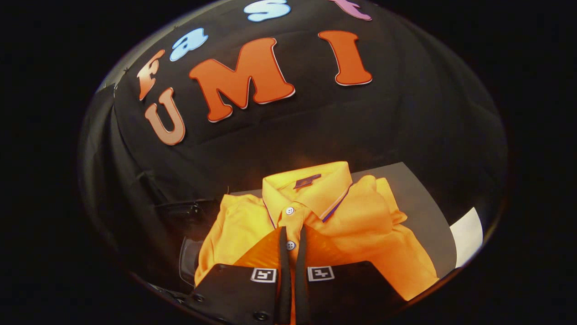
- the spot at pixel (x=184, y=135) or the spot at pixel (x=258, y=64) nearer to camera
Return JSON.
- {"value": "spot at pixel (x=258, y=64)"}
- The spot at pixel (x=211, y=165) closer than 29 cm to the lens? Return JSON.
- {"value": false}
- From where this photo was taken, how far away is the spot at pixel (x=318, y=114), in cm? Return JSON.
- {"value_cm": 55}
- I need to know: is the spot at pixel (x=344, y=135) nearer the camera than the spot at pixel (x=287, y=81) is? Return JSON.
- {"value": false}
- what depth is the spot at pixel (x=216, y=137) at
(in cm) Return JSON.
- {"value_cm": 60}
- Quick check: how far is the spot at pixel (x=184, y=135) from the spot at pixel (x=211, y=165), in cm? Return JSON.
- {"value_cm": 24}
